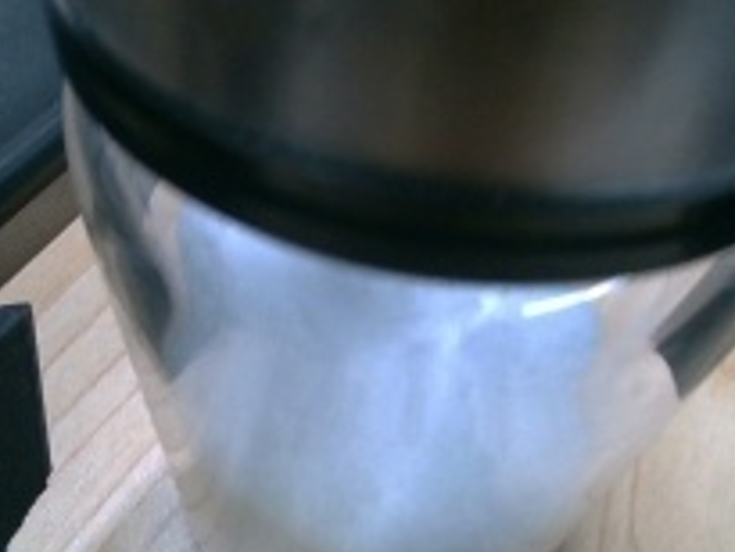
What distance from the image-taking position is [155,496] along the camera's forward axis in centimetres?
11.1

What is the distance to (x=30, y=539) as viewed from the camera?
0.106 meters

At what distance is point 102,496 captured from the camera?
11.0 centimetres

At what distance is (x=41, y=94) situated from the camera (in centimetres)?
15.5

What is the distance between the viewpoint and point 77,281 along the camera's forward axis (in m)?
0.133

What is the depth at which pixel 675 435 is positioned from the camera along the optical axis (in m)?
0.125

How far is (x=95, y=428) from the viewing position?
0.116 meters

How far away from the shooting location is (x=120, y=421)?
0.385 ft

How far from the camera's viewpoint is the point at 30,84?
157 mm
